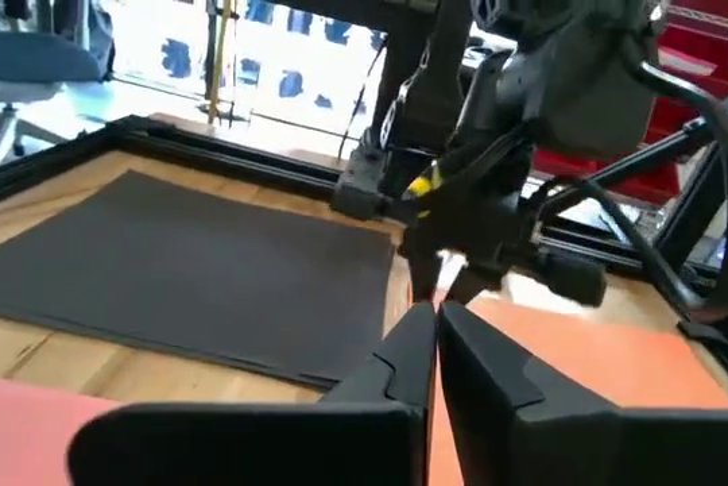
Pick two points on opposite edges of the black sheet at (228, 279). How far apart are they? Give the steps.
Actual size ≈ 30.6 cm
Edges: (20, 234), (383, 313)
Size in the image = sqrt((383 - 20)^2 + (313 - 234)^2) = 371 px
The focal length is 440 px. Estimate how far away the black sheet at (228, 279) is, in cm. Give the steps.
Depth = focal length * actual size / size in the image = 440 * 30.6 / 371 = 36.3 cm
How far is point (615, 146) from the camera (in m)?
0.203
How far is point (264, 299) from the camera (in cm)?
36.7
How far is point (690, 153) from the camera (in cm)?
51.5
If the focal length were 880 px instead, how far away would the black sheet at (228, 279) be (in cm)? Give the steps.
Depth = focal length * actual size / size in the image = 880 * 30.6 / 371 = 72.6 cm
